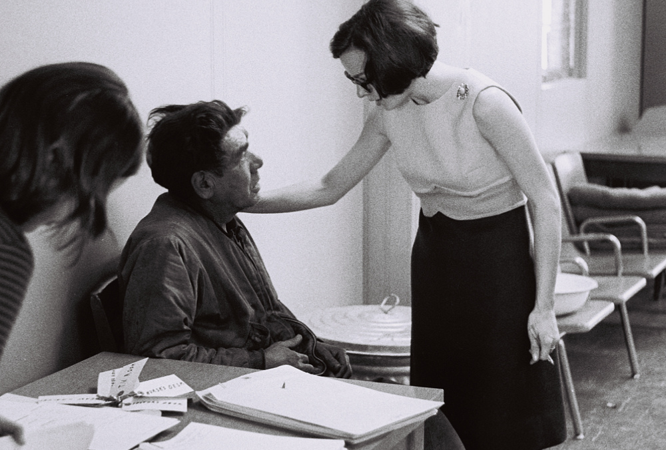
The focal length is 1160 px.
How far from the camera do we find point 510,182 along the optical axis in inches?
113

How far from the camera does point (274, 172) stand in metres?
3.93

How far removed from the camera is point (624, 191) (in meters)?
6.12

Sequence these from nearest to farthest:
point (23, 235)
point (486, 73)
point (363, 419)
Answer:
point (23, 235) < point (363, 419) < point (486, 73)

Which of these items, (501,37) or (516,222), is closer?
(516,222)

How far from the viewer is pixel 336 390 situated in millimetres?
2274

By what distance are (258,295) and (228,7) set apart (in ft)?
3.47

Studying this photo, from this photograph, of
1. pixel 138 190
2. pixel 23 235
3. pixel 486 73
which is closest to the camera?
pixel 23 235

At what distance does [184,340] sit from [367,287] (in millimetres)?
2172

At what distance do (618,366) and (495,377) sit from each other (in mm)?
2870

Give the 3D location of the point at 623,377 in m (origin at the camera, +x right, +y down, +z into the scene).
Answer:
(1.32, 0.69, 5.39)

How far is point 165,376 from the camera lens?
7.87ft

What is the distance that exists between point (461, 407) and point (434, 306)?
259 mm

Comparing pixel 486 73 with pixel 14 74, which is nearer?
pixel 14 74

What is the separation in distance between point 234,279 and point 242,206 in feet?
0.61

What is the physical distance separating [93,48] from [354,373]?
4.00ft

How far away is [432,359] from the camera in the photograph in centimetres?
297

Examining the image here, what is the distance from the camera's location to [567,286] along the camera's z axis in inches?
176

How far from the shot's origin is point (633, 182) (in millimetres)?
7329

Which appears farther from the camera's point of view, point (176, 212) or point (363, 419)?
point (176, 212)

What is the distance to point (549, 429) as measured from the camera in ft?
9.58

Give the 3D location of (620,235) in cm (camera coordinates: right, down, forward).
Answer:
(146, 6, 604)

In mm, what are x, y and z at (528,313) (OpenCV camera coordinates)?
(478, 217, 2894)
